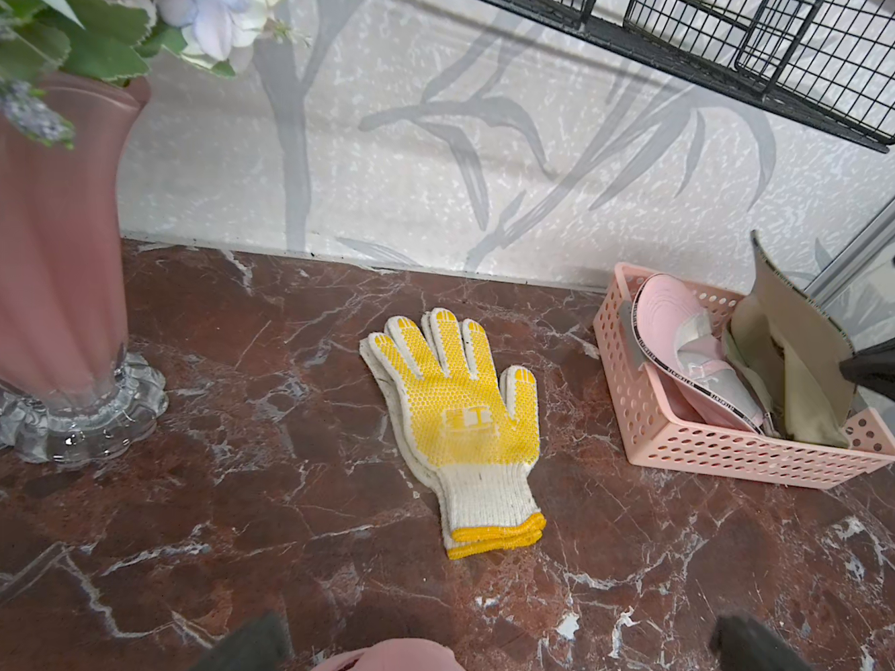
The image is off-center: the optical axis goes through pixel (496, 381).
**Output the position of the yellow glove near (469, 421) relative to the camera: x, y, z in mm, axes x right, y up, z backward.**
(-24, -31, -404)

